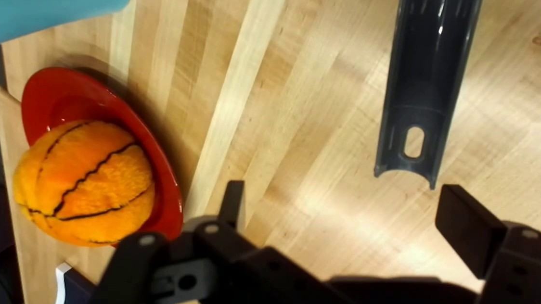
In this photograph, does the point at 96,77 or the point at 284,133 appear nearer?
the point at 284,133

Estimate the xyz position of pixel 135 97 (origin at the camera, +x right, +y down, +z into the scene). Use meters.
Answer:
(-0.143, -0.057, 0.378)

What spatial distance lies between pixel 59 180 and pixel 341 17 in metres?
0.29

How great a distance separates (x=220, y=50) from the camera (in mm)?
301

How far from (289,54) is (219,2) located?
0.07 m

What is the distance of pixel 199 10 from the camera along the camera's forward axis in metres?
0.29

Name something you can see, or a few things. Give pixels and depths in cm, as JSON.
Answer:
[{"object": "wooden table", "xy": [282, 104], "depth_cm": 29.3}, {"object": "orange plush toy", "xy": [85, 190], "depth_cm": 33.6}]

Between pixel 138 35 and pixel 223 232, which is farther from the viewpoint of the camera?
pixel 138 35

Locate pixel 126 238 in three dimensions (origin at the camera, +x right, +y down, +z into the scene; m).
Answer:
(-0.043, 0.026, 0.106)

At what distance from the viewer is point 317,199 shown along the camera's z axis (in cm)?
32.2

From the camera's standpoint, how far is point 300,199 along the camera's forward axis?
1.089ft

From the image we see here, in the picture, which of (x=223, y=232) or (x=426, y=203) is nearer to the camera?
(x=223, y=232)

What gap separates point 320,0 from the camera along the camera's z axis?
24.4 centimetres

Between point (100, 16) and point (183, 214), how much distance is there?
0.21 metres

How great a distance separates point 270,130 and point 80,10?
18.0cm

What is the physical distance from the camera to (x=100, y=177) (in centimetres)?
34.1

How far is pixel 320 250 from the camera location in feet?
1.15

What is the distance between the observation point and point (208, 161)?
366 mm
